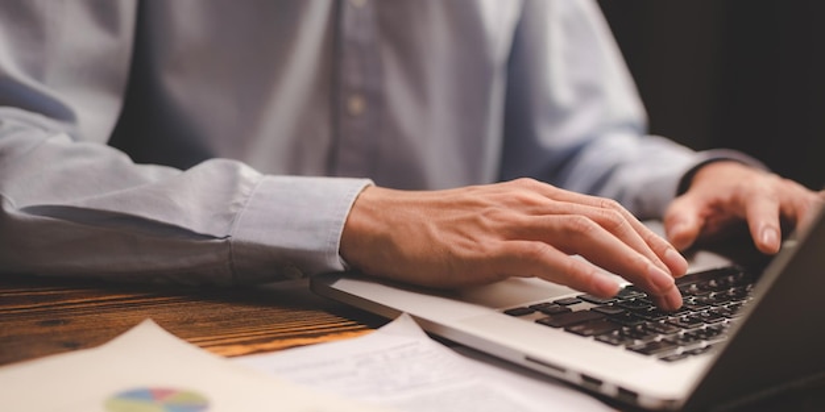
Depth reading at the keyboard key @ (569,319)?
60.4 cm.
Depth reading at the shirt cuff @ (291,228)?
69.8 cm.
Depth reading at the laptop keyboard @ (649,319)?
60.6 cm.
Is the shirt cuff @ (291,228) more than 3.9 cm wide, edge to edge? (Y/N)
Y.
